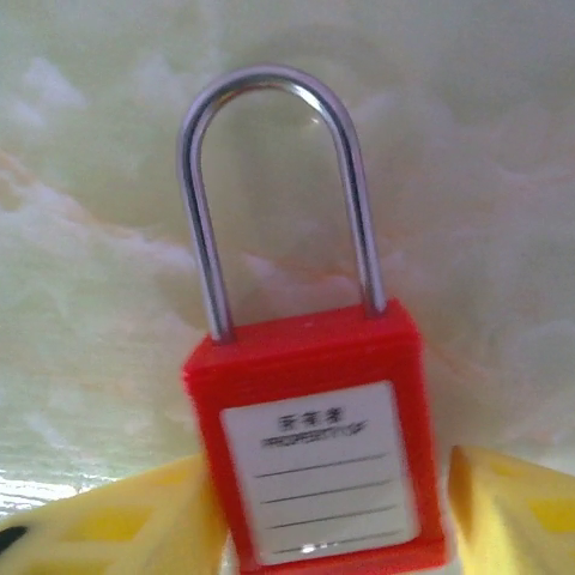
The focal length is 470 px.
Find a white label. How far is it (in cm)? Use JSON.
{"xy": [320, 461], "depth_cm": 7.6}
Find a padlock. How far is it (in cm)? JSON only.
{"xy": [309, 401], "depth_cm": 7.3}
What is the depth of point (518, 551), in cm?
6.0
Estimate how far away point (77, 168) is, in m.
0.085
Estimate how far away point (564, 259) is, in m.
0.090
